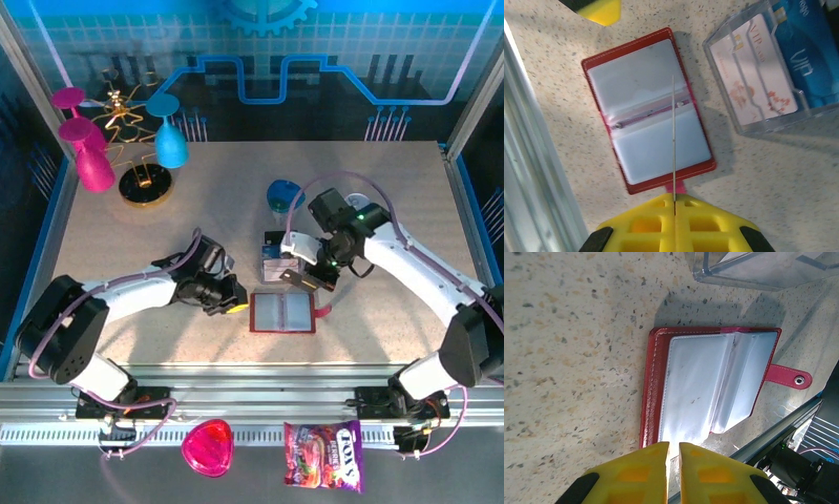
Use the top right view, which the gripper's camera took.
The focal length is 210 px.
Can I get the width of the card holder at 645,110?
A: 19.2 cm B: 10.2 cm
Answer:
B: 10.2 cm
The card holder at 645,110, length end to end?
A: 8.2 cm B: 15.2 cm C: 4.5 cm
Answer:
B: 15.2 cm
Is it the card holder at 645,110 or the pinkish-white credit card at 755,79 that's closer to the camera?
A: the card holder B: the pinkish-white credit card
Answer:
B: the pinkish-white credit card
